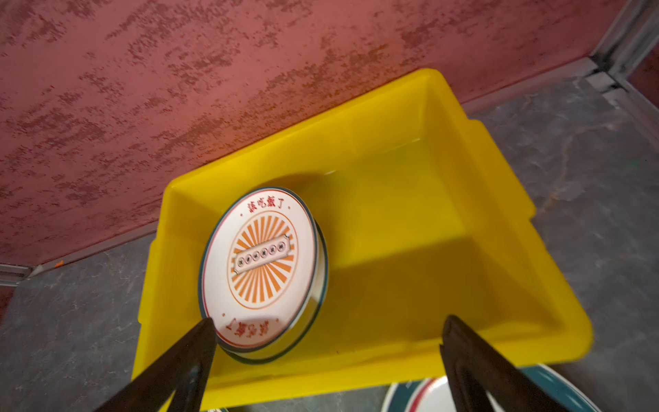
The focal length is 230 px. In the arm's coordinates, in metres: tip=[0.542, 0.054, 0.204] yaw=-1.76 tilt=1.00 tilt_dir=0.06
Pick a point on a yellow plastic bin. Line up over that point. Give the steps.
Yellow plastic bin: pixel (401, 176)
Where the gripper would land: (387, 334)
Gap right in the image ~ 0.040 m
Gap up in the image ~ 0.173 m
Image right, in the arm's axes = (cos(yaw), sin(yaw)) = (cos(-1.76), sin(-1.76)) = (-0.188, -0.982)
Image up, in the arm's axes = (-sin(yaw), cos(yaw)) = (0.982, -0.188)
Move = gap right * image right + gap up * image up = 0.040 * (-0.188, -0.982) + 0.173 * (0.982, -0.188) = (0.162, -0.072) m
New position = tip + move = (0.542, 0.054) + (0.162, -0.072) = (0.704, -0.018) m
Distance to move = sqrt(0.162**2 + (-0.072)**2) = 0.177 m
Lined up to begin with (within 0.02 m)? 0.177 >= 0.02, so no
